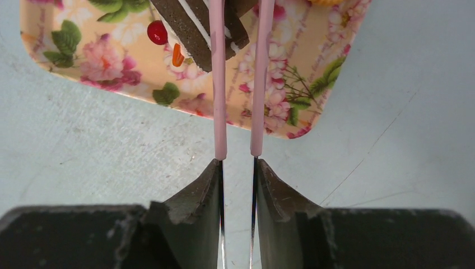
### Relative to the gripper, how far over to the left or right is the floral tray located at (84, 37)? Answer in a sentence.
The lateral shift required before the jaws line up with the floral tray located at (84, 37) is 110 millimeters left.

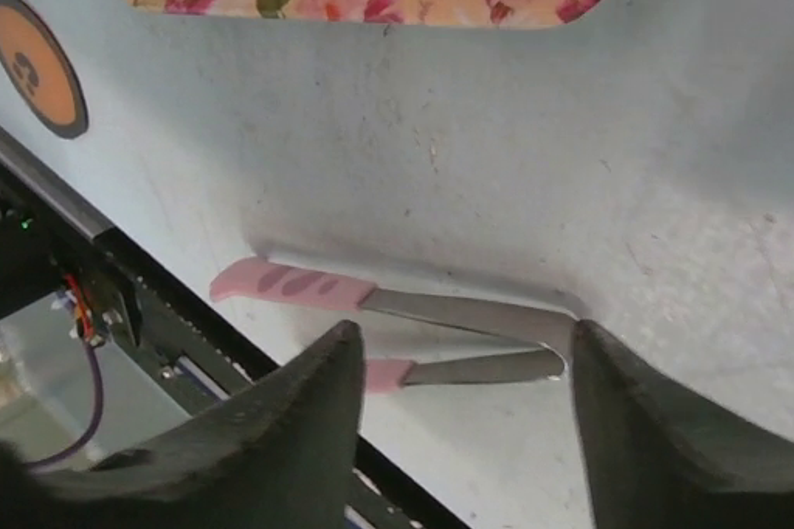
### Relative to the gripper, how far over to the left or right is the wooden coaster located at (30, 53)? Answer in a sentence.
The lateral shift required before the jaws line up with the wooden coaster located at (30, 53) is 236 millimeters left.

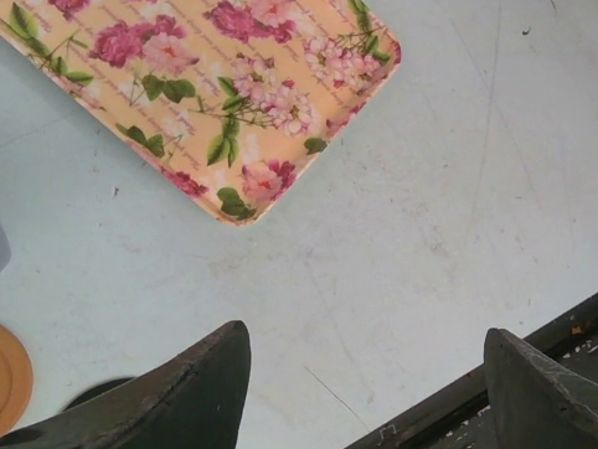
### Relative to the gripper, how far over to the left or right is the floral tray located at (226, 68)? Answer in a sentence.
The lateral shift required before the jaws line up with the floral tray located at (226, 68) is 107 millimeters left.

